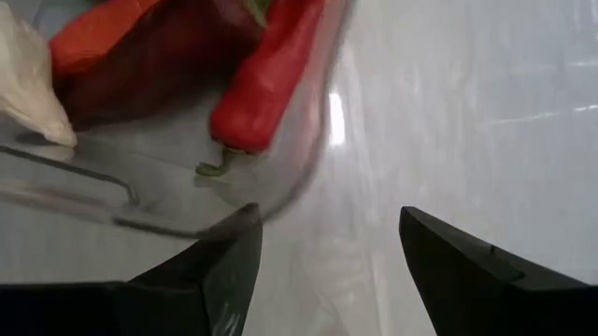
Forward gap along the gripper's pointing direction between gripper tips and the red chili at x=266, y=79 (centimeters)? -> ~6.3 centimeters
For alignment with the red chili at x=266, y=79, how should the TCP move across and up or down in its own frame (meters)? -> left: 0.028 meters / up: 0.045 meters
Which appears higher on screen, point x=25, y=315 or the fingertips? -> the fingertips
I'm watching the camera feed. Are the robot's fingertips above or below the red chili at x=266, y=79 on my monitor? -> below
